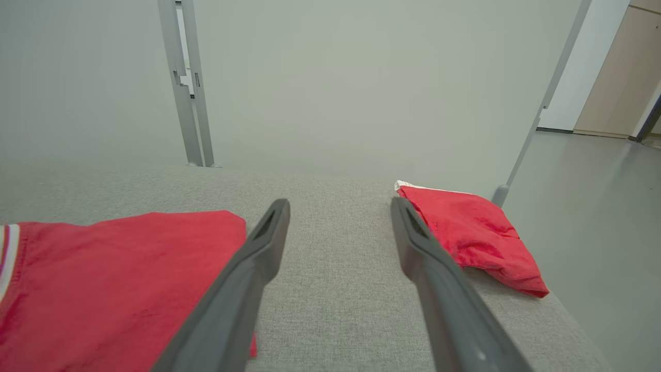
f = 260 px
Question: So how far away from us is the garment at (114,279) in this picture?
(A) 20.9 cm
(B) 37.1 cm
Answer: A

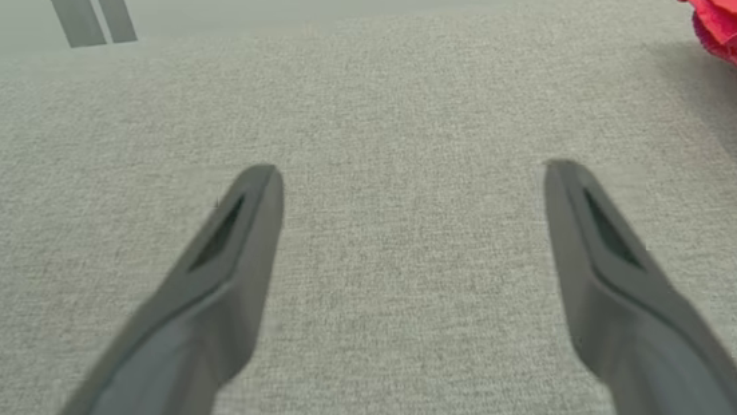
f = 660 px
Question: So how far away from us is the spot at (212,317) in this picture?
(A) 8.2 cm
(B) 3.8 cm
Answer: A

